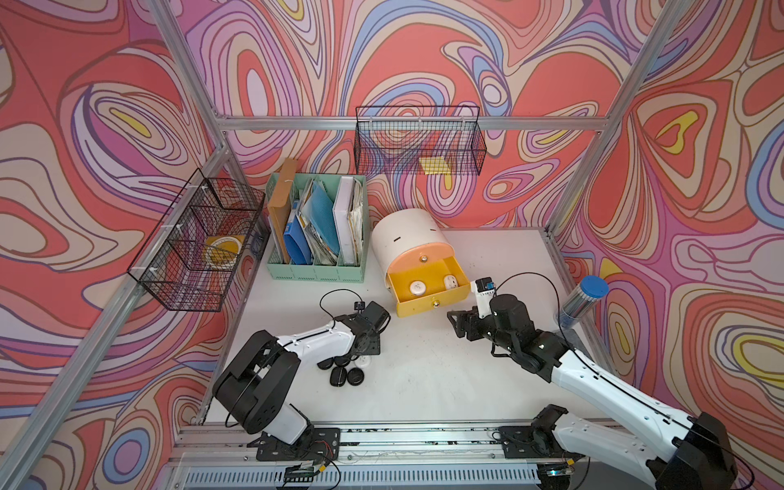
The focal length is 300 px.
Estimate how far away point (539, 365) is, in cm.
55.8
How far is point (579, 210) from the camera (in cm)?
108.9
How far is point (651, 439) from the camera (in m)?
0.435
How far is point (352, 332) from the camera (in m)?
0.629
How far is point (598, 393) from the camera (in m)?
0.487
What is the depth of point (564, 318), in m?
0.921
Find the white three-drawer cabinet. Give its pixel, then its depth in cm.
(394, 232), 92.6 cm
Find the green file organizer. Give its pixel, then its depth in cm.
(358, 273), 101.7 cm
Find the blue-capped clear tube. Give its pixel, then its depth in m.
(590, 289), 0.811 m
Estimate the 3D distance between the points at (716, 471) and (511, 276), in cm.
41.9
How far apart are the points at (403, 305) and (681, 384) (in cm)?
67.2
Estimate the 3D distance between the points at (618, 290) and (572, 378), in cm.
54.2
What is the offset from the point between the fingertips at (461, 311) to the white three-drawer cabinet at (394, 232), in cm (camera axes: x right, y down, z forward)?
-18.1, -22.4, 11.7
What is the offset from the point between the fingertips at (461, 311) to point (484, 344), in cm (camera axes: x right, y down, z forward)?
3.1, 6.0, -10.3
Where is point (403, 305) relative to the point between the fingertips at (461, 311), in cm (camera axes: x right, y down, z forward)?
-15.6, -1.7, 0.2
